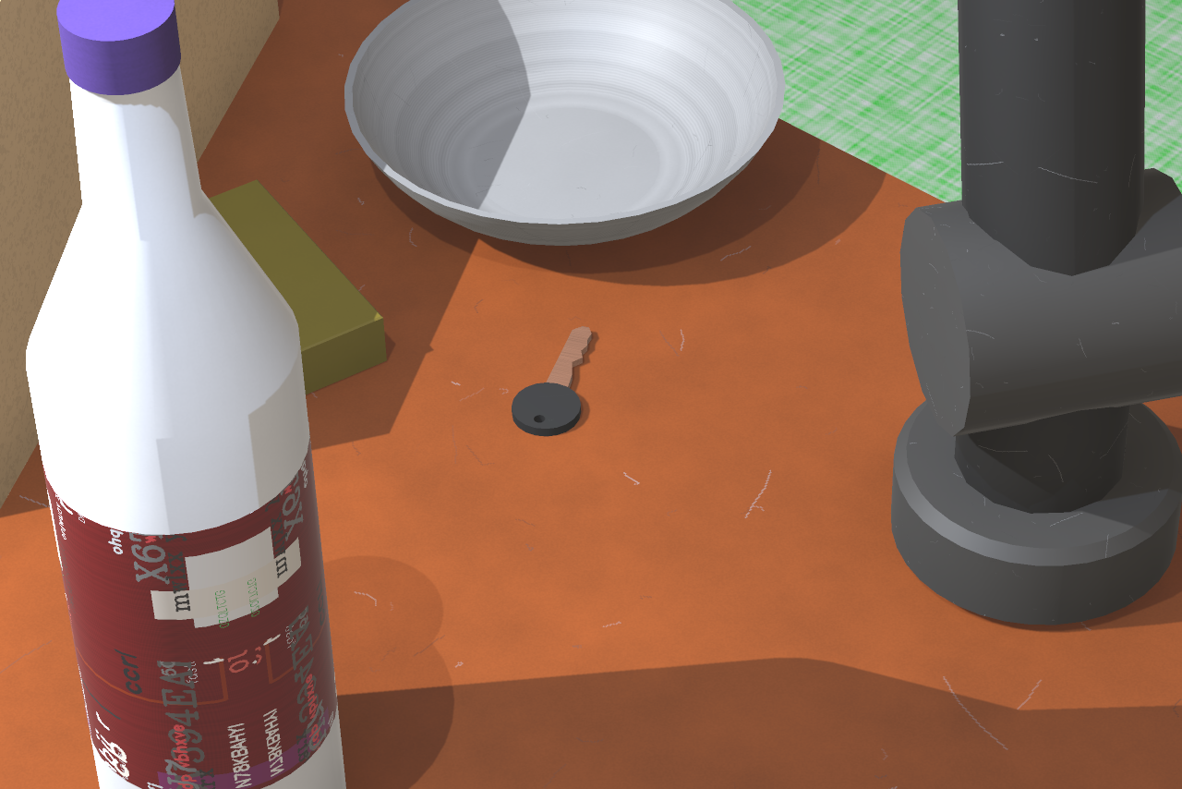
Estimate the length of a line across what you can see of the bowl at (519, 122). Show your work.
True span ≈ 15.7 cm
Edge pixels: (349, 122), (776, 122)
Span in pixels = 776 - 349 = 427 px
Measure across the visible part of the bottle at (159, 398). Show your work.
True span ≈ 7.4 cm
Edge pixels: (34, 412), (304, 383)
Span in pixels = sqrt((304 - 34)^2 + (412 - 383)^2) = 272 px
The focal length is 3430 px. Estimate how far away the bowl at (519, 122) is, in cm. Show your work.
Distance from the camera = focal length * true span / span in pixels = 3430 * 15.7 / 427 = 126.1 cm
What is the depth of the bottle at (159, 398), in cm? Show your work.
Distance from the camera = focal length * true span / span in pixels = 3430 * 7.4 / 272 = 93.3 cm
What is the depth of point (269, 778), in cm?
102.2
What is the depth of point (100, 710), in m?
1.014
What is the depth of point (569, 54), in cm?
134.0
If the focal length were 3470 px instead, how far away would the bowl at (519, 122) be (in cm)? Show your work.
Distance from the camera = focal length * true span / span in pixels = 3470 * 15.7 / 427 = 127.6 cm
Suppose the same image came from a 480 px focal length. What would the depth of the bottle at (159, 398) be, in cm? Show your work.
Distance from the camera = focal length * true span / span in pixels = 480 * 7.4 / 272 = 13.1 cm
